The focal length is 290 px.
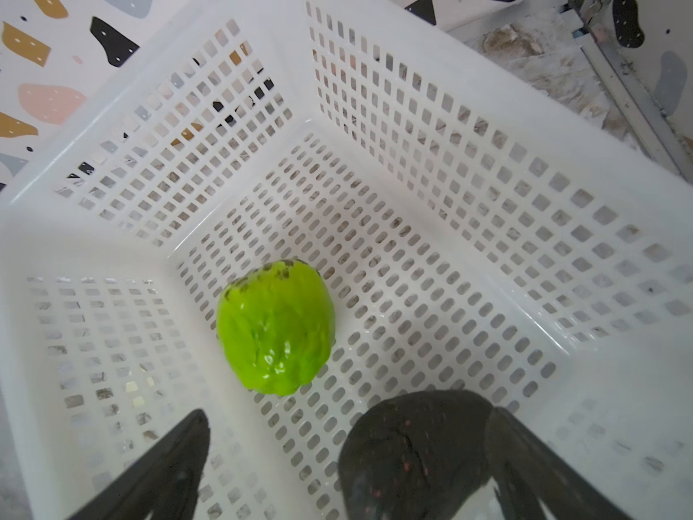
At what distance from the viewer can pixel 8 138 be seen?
0.291 meters

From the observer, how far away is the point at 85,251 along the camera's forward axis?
0.211 metres

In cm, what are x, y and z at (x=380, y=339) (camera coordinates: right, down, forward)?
(2.4, 5.3, 20.6)

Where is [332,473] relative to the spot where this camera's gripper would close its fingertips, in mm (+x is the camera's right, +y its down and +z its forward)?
(-9, 82, 99)

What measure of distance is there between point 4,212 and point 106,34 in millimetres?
150

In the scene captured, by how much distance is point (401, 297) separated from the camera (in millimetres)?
210

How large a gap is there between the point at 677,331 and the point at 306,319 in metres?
0.166

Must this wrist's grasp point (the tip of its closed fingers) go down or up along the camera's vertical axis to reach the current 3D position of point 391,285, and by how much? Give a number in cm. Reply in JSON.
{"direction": "up", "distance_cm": 3.2}

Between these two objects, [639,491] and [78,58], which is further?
[78,58]

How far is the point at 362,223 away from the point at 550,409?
0.166m

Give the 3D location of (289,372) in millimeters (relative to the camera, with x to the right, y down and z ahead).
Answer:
(-32, 60, 166)

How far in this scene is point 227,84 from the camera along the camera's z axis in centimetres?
21.6

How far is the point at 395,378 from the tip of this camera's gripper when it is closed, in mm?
112

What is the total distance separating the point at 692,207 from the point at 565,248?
0.052m

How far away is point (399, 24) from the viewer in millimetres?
143

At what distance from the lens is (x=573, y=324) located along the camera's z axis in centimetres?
16.5

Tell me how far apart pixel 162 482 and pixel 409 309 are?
163 millimetres

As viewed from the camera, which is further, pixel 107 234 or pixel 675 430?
pixel 107 234

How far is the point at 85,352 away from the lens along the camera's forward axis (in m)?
0.173

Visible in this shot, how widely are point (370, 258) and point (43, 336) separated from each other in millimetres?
199

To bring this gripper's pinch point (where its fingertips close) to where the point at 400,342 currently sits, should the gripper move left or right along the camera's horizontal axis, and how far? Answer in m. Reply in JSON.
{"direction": "right", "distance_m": 0.038}

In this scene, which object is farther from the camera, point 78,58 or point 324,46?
point 78,58

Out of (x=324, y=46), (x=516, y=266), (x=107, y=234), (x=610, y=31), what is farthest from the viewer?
(x=610, y=31)

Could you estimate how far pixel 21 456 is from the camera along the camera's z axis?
0.132 metres

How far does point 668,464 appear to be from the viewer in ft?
0.354

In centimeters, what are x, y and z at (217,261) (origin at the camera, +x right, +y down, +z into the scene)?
(-11.1, 0.1, 25.1)

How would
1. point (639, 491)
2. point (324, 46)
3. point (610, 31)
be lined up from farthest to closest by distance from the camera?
point (610, 31) → point (324, 46) → point (639, 491)
